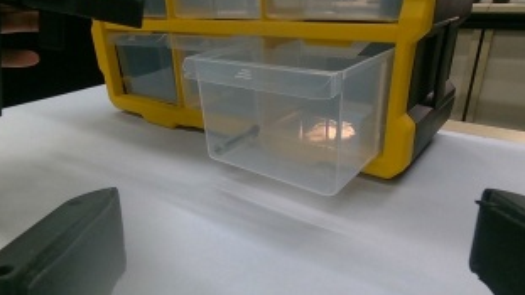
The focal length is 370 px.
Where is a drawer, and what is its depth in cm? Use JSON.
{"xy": [294, 118], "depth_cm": 23.0}
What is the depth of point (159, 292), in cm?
20.0
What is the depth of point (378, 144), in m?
0.277
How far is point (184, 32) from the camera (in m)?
0.368
